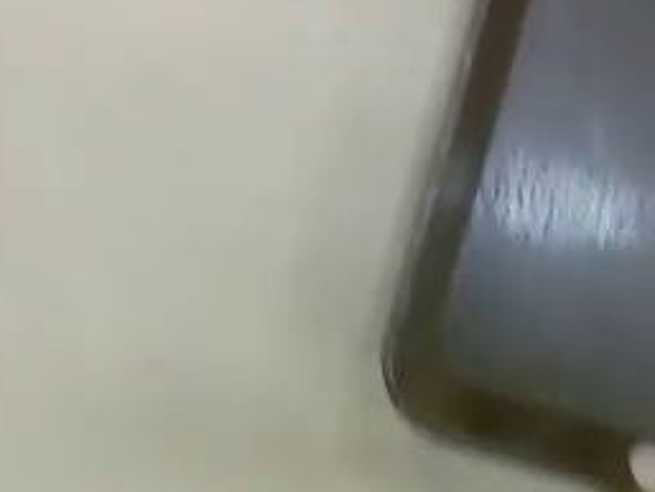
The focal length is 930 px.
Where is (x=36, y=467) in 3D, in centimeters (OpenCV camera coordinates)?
(-11.8, 8.8, 35.5)

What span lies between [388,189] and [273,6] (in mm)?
79

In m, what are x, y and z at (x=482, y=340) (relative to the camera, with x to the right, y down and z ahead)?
(0.057, 0.034, 0.335)

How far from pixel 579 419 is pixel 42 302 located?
21.0 centimetres

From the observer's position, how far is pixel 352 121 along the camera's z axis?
13.09 inches

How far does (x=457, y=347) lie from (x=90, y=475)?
0.503ft

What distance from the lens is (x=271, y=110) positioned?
0.334 metres

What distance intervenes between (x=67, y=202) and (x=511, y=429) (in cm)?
18.5

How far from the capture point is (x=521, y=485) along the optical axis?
0.343 meters

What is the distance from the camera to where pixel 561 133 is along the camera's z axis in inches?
12.78

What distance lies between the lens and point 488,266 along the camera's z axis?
331 millimetres

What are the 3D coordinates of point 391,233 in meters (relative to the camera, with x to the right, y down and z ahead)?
(0.023, -0.005, 0.336)

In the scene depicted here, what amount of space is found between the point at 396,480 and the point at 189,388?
8.7cm

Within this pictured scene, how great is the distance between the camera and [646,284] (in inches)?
12.90

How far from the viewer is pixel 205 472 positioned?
0.350m

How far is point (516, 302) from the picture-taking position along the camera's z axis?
1.089 feet

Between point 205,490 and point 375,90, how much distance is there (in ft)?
0.545

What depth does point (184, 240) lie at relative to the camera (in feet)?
1.120
